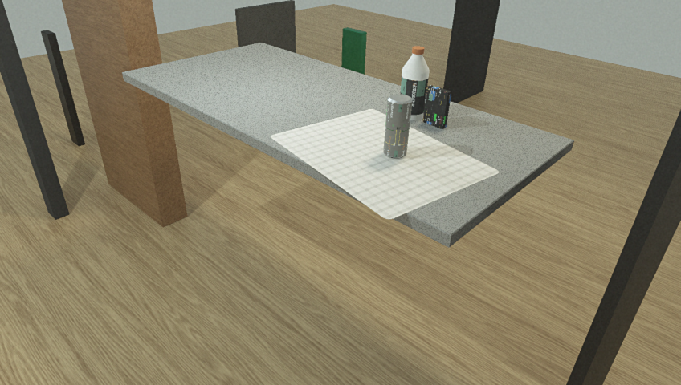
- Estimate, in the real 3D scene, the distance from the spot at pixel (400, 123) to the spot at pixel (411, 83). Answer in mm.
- about 233 mm
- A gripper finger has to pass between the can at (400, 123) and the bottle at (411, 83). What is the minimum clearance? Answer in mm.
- about 180 mm
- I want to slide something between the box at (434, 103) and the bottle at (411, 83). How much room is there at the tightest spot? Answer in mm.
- about 15 mm
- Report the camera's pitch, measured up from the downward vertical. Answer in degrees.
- about 59°
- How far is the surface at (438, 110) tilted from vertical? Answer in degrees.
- about 0°
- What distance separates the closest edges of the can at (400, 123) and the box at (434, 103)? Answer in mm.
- about 170 mm
